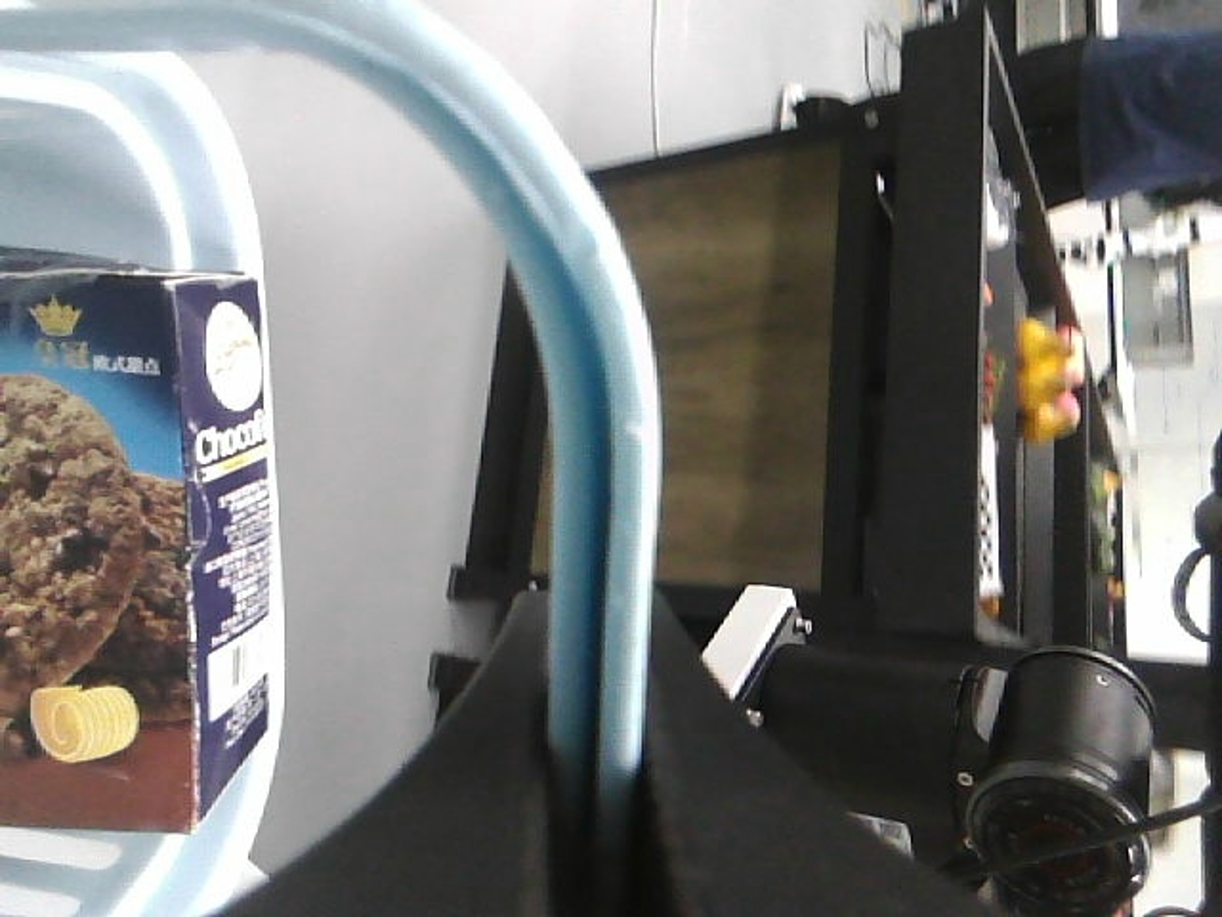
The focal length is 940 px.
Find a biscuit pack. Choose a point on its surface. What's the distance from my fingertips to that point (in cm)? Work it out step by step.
Where the fingertips would meet: pixel (593, 656), depth ≈ 12.0 cm
Biscuit pack: pixel (138, 535), depth ≈ 20.1 cm
Ahead = object depth − fingertip depth = 20.1 − 12.0 = 8.1 cm
Right of the fingertips ≈ -9.6 cm
Down from the fingertips ≈ -0.6 cm
Straight-line distance = √(ahead² + right² + down²) = √(8.1² + (-9.6)² + (-0.6)²) = 12.6 cm
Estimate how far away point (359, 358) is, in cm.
130.3
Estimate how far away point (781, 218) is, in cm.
132.8
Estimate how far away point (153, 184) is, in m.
0.210
